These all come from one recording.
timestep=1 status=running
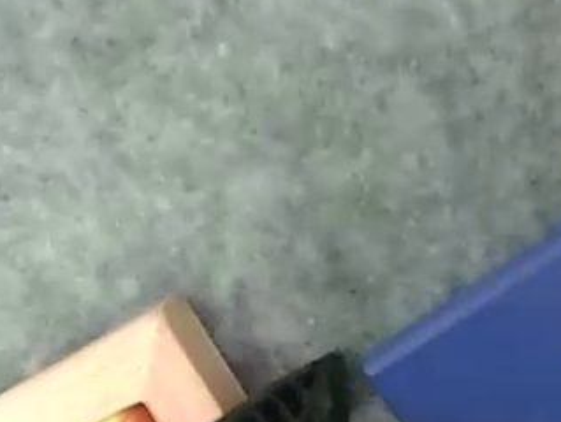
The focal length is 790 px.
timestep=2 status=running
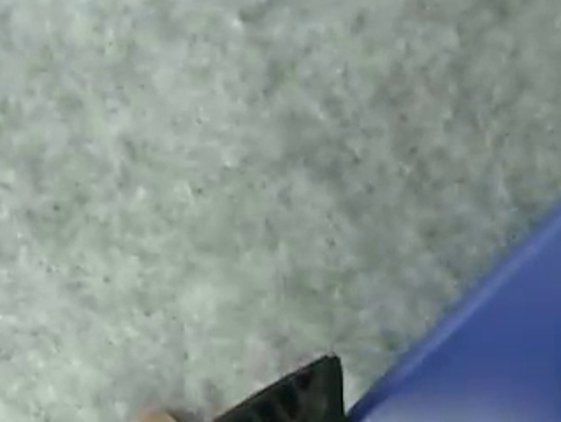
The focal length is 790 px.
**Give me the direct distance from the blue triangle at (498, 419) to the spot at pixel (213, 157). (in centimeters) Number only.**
6.8

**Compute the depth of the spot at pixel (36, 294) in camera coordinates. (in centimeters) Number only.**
16.4

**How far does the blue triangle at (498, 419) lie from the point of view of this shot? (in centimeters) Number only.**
12.5

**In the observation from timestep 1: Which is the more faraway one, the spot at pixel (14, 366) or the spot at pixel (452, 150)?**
spot at pixel (14, 366)

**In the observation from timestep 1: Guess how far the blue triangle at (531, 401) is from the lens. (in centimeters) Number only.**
11.2

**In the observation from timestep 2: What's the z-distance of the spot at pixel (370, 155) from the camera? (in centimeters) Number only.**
13.8

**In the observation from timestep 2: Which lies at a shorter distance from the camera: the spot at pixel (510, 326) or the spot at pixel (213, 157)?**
spot at pixel (510, 326)

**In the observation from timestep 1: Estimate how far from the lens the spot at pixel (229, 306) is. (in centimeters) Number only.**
12.7

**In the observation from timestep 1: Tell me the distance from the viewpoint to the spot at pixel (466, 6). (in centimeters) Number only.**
11.2

